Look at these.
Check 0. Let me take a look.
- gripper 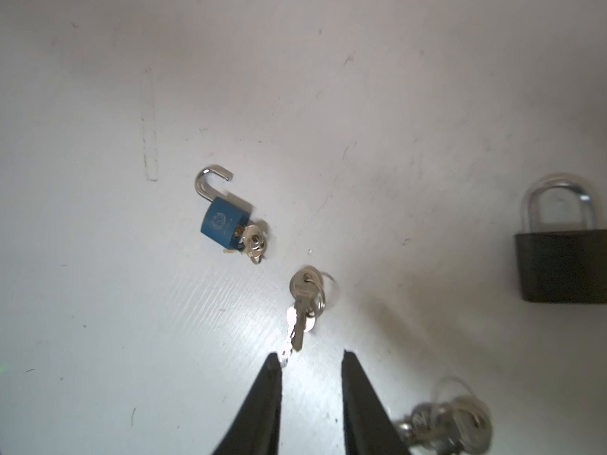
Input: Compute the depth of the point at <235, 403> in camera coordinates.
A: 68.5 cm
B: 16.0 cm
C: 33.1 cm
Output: B
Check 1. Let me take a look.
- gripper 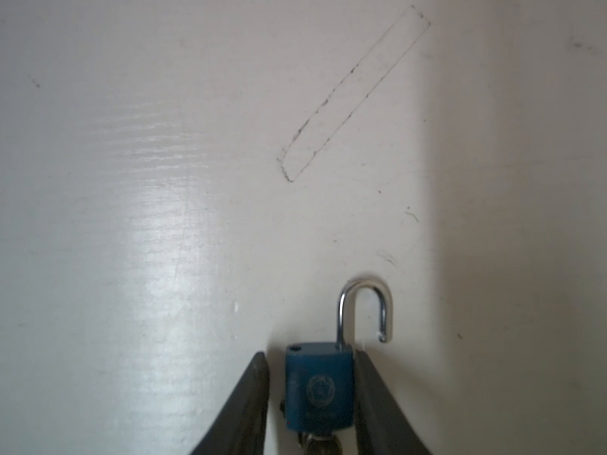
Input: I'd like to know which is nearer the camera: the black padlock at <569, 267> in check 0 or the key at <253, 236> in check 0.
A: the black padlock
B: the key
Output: A
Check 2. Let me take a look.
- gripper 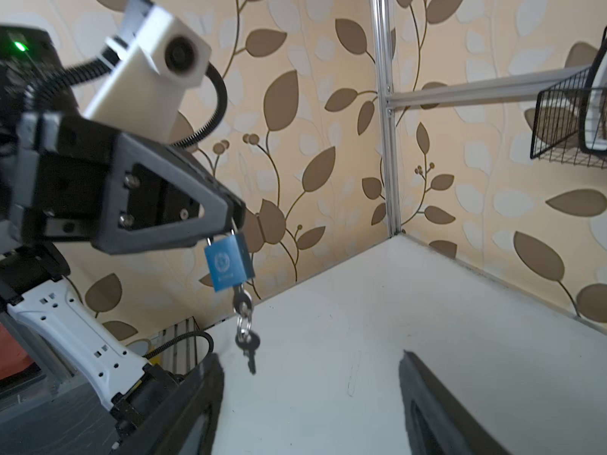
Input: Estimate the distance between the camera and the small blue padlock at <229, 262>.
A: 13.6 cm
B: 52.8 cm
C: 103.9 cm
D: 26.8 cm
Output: A
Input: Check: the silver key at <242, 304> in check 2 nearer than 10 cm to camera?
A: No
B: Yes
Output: A
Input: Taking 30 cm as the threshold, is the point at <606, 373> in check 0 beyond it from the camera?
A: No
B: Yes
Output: A
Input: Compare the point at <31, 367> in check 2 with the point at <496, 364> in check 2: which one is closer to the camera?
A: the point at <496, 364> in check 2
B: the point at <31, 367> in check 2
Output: A
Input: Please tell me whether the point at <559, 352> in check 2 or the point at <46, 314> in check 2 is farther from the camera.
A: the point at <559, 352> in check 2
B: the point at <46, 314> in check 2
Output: A
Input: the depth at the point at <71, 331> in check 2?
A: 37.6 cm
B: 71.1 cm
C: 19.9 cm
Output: A
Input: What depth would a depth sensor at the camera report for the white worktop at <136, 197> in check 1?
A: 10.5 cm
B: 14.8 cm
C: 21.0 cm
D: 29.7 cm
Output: A
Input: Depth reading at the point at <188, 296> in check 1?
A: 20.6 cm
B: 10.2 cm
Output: B
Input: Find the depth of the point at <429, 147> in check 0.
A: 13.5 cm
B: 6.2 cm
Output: A
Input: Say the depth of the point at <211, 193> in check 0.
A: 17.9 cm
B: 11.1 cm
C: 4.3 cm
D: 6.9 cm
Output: A
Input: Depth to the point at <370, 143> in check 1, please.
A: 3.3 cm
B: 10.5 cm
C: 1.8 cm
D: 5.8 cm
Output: B
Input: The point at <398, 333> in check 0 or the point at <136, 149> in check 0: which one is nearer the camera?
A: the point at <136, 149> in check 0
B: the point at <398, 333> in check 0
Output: B
